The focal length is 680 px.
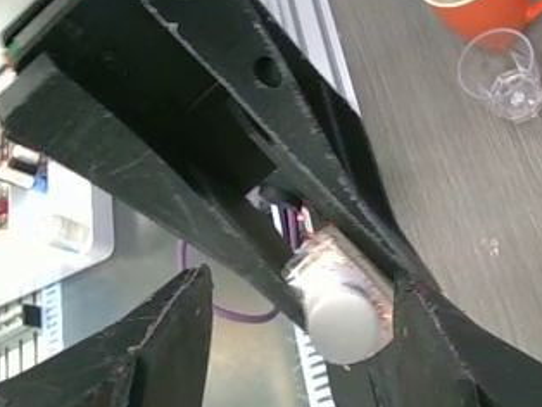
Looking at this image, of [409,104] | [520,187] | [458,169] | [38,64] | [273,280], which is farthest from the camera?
[409,104]

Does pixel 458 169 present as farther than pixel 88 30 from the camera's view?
Yes

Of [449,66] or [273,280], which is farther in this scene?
[449,66]

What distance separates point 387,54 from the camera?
694 mm

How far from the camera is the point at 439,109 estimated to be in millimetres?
638

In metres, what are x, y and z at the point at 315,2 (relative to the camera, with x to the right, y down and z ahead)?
(0.051, -0.230, 0.770)

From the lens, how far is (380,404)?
58.8 centimetres

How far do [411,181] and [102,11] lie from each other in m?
0.49

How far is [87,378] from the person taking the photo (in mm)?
84

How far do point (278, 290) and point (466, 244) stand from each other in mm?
425

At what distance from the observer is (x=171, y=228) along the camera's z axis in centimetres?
19.5

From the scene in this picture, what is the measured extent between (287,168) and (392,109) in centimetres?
49.7

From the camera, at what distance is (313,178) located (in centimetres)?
18.9

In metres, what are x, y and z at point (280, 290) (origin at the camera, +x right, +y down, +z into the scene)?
(0.003, 0.025, 0.195)

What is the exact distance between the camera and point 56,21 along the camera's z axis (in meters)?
0.18

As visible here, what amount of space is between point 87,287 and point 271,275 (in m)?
0.71

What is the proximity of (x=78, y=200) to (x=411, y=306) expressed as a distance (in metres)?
0.78

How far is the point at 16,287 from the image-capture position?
0.89m

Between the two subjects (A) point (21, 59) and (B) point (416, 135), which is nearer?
(A) point (21, 59)

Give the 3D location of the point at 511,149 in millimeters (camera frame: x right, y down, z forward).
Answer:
(213, -48, 584)

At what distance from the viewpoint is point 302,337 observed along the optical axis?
0.66 metres

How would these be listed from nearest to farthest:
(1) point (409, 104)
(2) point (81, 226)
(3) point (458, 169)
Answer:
(3) point (458, 169) < (1) point (409, 104) < (2) point (81, 226)

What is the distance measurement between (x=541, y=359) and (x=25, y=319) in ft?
2.08
